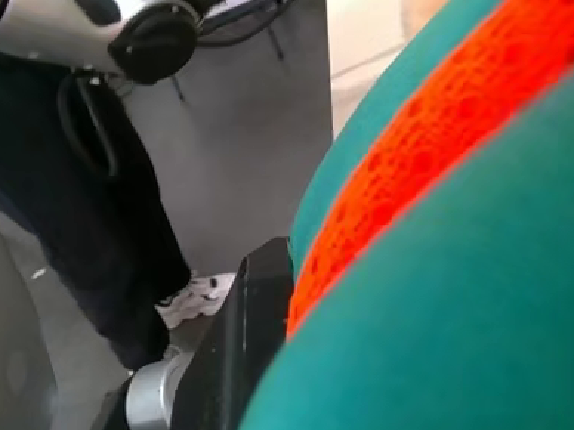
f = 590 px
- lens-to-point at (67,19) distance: 0.342 metres
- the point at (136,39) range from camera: 0.367 metres
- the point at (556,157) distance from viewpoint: 0.052 metres
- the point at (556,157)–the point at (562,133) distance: 0.002 metres
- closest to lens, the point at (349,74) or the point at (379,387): the point at (379,387)
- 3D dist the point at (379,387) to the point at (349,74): 0.442 metres
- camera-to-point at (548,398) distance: 0.050 metres
